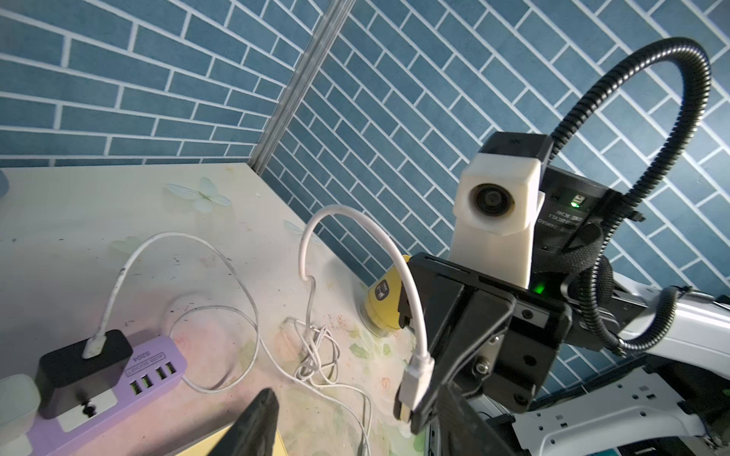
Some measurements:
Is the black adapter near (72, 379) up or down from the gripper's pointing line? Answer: Down.
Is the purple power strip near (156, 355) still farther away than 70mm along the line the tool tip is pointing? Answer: Yes.
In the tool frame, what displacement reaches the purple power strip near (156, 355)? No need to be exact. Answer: Left: 0.21m, down: 0.13m and forward: 0.13m.
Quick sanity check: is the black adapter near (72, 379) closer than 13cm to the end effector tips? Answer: No.
